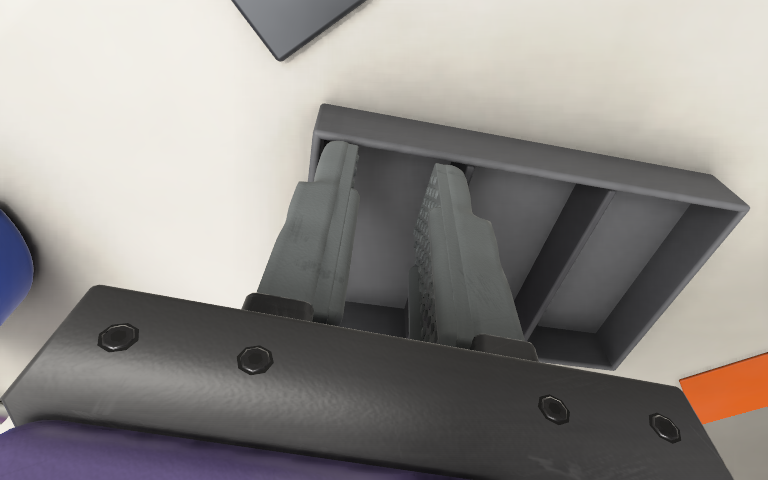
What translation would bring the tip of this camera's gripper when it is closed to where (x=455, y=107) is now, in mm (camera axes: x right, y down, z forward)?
(25, -31, 11)

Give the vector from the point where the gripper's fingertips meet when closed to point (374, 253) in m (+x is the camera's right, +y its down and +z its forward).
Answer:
(-0.006, 0.023, 0.049)

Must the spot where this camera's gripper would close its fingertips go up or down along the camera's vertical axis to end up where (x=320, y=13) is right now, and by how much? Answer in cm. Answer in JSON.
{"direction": "up", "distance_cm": 5.4}

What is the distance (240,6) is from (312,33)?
0.023m

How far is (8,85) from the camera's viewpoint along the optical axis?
0.515 feet

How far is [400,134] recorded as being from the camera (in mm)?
152

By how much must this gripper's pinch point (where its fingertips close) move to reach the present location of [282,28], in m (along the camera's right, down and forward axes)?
(-0.034, -0.050, -0.010)

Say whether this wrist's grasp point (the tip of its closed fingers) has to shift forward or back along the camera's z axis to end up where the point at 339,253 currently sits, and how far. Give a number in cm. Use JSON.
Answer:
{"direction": "back", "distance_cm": 5.4}

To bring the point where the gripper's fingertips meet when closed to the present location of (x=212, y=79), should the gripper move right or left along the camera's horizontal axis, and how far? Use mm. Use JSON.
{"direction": "left", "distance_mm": 61}

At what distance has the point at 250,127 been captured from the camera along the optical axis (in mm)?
167

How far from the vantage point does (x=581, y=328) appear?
23.5 cm

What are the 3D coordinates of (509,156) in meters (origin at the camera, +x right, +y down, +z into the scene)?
(0.044, -0.029, 0.156)

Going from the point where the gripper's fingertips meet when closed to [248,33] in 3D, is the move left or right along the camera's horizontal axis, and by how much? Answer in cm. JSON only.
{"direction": "left", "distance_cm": 4.6}

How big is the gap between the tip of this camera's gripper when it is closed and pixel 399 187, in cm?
2.9

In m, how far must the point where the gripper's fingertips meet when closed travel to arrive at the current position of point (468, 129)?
0.043

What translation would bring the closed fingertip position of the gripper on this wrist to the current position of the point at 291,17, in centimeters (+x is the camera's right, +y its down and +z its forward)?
(-3.1, -5.3, -1.2)

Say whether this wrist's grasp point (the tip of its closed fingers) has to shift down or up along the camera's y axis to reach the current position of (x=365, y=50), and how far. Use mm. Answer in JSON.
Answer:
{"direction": "up", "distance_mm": 47}

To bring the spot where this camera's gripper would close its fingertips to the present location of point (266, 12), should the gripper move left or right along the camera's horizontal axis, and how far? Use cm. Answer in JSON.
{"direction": "left", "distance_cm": 3.8}

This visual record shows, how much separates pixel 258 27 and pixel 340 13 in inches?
1.05

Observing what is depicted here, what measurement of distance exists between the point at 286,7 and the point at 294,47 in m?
0.012
